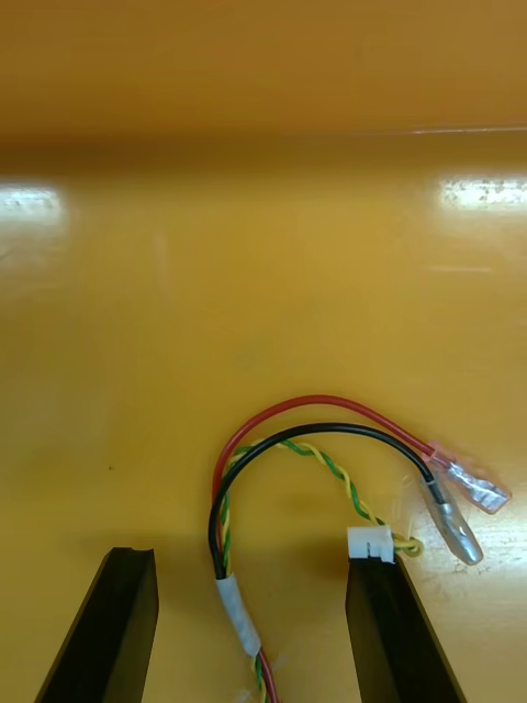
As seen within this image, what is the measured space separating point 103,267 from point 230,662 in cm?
10.6

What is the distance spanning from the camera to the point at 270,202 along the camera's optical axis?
85mm

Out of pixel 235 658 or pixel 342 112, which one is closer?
pixel 342 112

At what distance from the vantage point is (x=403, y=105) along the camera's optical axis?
0.081 metres

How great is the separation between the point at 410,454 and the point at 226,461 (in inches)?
1.62

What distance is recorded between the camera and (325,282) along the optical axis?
0.089 m

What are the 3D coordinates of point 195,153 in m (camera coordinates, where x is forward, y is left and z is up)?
(0.083, 0.011, 0.038)

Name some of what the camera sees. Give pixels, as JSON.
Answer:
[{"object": "cable", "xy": [226, 516]}]

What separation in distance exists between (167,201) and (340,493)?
7.5cm

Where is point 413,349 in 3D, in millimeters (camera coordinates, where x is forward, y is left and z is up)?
(92, -34, 0)

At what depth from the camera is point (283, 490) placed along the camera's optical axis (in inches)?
3.97

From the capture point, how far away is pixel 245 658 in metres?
0.114

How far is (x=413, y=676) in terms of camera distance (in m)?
0.070

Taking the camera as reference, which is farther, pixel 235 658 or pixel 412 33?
pixel 235 658

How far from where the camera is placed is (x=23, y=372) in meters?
0.095

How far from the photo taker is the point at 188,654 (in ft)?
0.374

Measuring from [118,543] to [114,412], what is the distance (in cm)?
3.4
